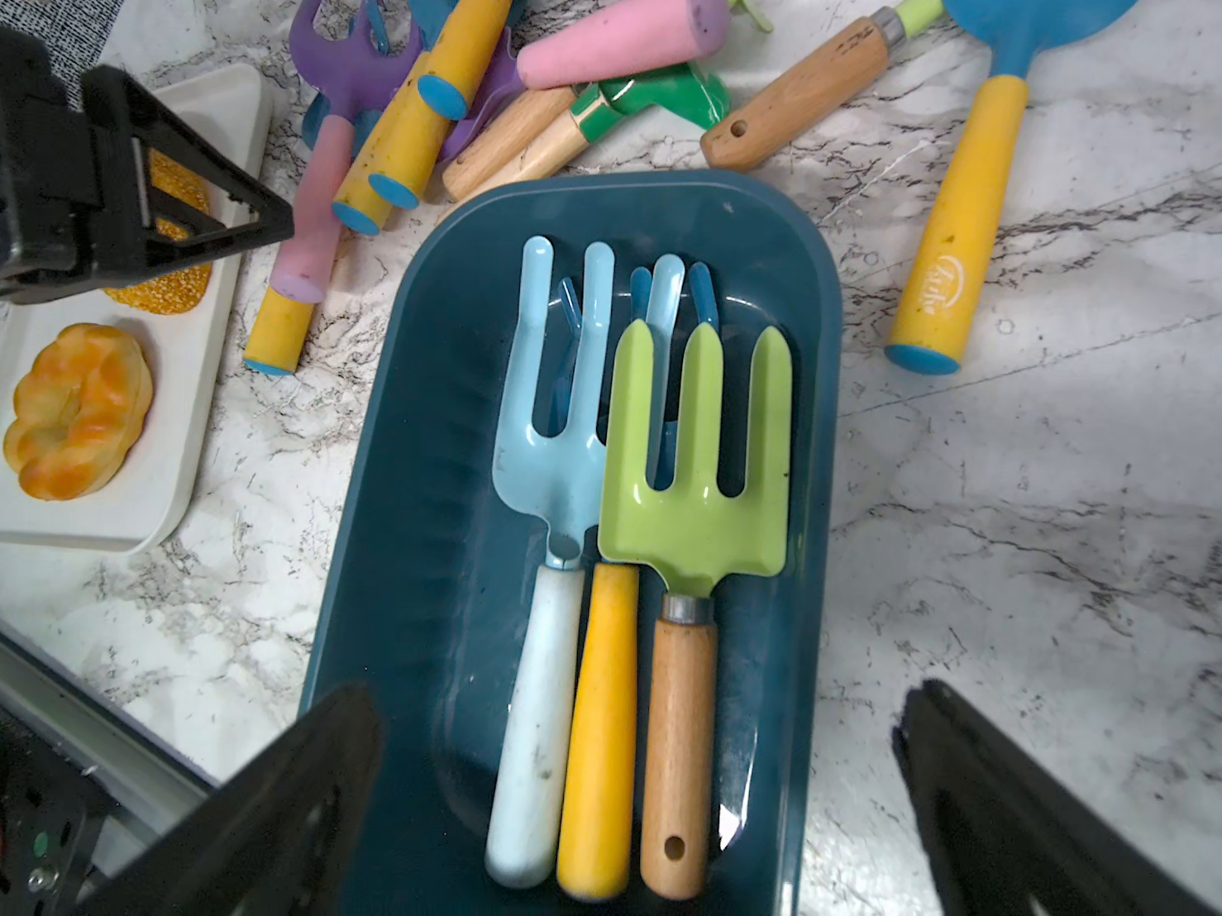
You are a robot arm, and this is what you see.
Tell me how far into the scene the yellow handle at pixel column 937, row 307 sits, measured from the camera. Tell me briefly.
0.192 m from the camera.

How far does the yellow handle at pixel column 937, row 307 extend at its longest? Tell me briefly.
Estimated 0.106 m.

